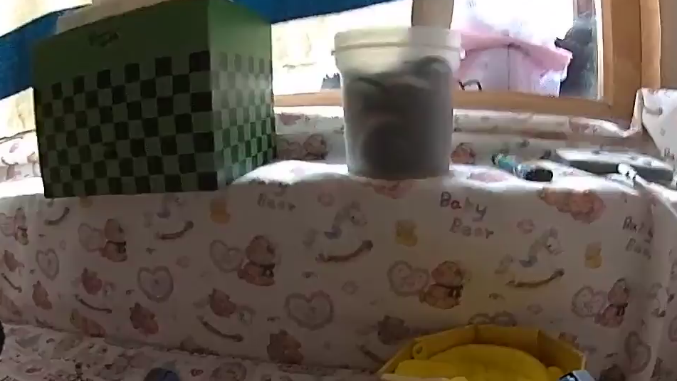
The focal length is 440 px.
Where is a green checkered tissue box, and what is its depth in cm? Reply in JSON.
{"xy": [154, 98], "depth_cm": 24.9}
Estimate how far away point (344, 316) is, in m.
0.308
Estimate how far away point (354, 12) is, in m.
0.306
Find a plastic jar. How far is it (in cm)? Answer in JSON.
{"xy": [395, 69], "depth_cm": 26.8}
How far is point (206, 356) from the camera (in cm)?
32.6
